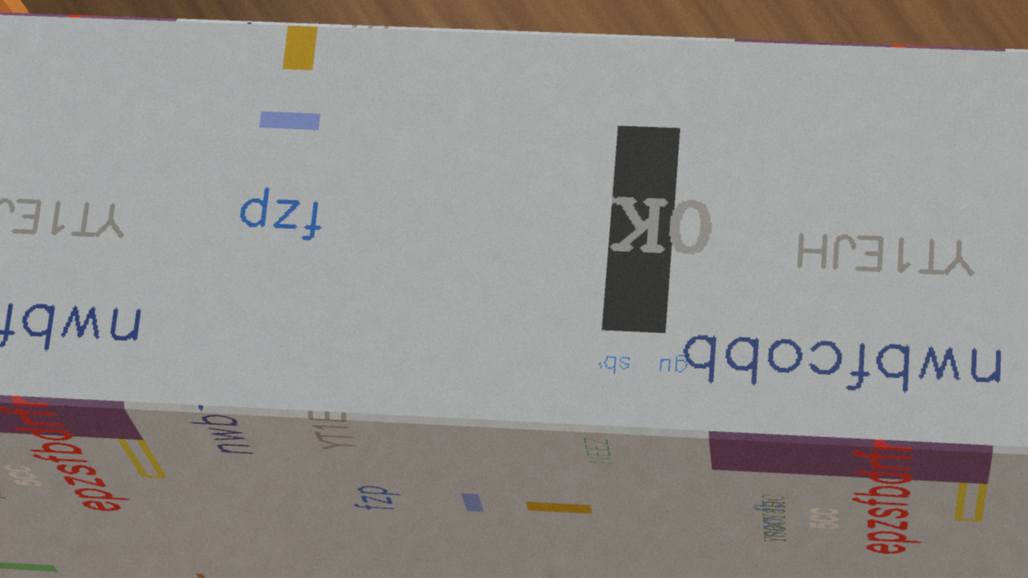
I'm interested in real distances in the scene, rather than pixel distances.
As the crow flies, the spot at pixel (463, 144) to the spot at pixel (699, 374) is 4.7cm.
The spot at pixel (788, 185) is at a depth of 42.7cm.
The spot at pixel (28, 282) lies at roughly 43.2cm from the camera.
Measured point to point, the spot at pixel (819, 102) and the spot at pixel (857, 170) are 1.1cm apart.
